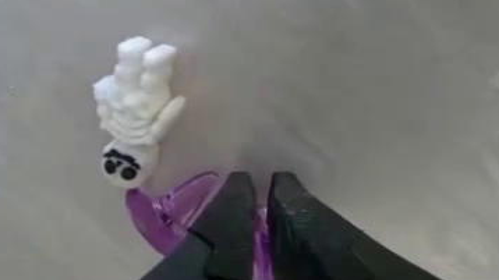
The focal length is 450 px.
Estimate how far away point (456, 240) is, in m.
0.094
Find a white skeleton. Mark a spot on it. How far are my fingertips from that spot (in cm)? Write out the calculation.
Where the fingertips would meet: at (270, 201), depth ≈ 10.9 cm
White skeleton: at (138, 110), depth ≈ 9.4 cm
Forward = object depth - fingertip depth = 9.4 - 10.9 = -1.5 cm
Right of the fingertips ≈ -2.9 cm
Down from the fingertips ≈ -2.1 cm
Total distance = sqrt(forward^2 + right^2 + down^2) = sqrt((-1.5)^2 + (-2.9)^2 + (-2.1)^2) = 3.9 cm
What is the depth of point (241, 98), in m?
0.096
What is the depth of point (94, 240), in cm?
12.7
